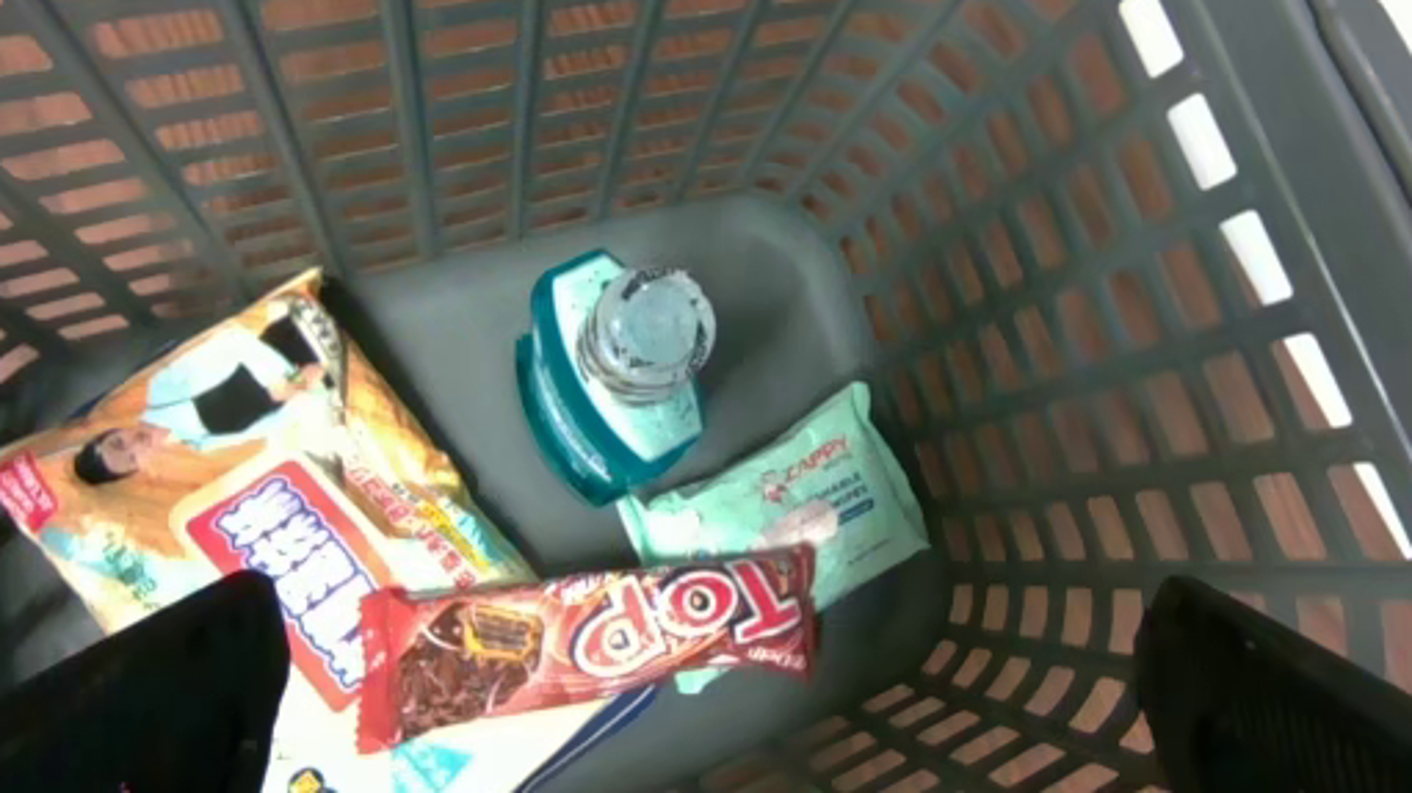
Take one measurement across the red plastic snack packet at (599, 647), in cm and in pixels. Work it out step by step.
True size ≈ 16.5 cm
Edge pixels: (369, 671), (814, 626)
Apparent size = √((814 − 369)² + (671 − 626)²) = 447 px
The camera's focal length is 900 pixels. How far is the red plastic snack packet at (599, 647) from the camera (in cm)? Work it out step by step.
Distance = focal length × true size ÷ apparent size = 900 × 16.5 ÷ 447 = 33.2 cm
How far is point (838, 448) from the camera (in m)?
0.385
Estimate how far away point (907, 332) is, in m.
0.394
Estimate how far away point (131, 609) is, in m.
0.288
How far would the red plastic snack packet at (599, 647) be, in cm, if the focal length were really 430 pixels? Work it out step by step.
Distance = focal length × true size ÷ apparent size = 430 × 16.5 ÷ 447 = 15.9 cm
